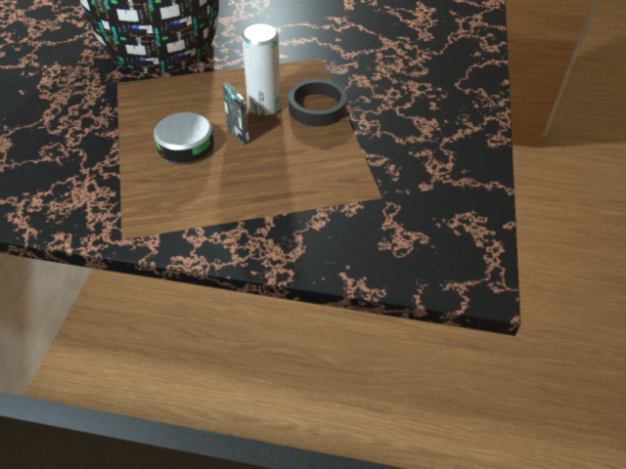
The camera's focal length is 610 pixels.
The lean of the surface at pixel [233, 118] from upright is 0 deg.
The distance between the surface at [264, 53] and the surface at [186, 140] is 170 mm.
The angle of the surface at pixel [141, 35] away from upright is 6 deg.
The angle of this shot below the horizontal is 49 deg.
